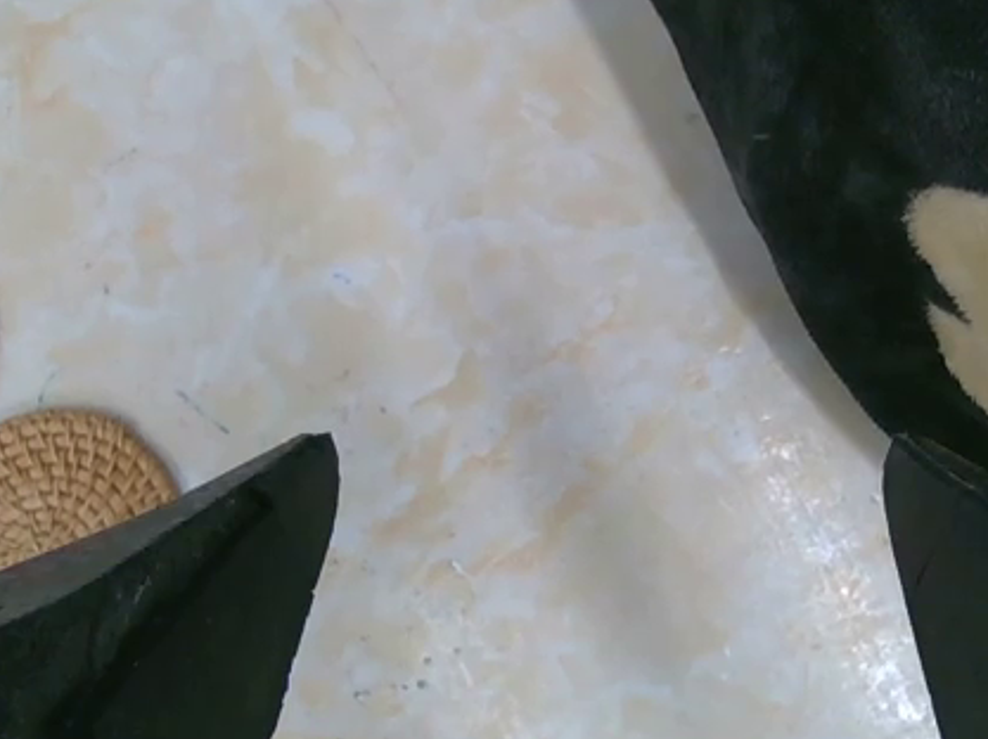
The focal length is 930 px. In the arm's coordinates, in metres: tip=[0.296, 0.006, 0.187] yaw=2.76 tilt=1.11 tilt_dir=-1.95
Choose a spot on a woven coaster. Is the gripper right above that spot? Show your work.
Woven coaster: at (46, 479)
Where the gripper would land: (618, 504)
Error right in the image ≈ -0.193 m
Error up in the image ≈ 0.006 m
Image right, in the arm's axes = (cos(yaw), sin(yaw)) = (cos(2.76), sin(2.76)) = (-0.928, 0.372)
Image up, in the arm's axes = (-sin(yaw), cos(yaw)) = (-0.372, -0.928)
Move = error right × image right + error up × image up = -0.193 × (-0.928, 0.372) + 0.006 × (-0.372, -0.928) = (0.177, -0.077) m
Goal = tip + move = (0.296, 0.006) + (0.177, -0.077) = (0.473, -0.071) m
Distance to move = √(0.177² + (-0.077)²) = 0.193 m
Lined up (within 0.02 m)? 0.193 ≥ 0.02, so no
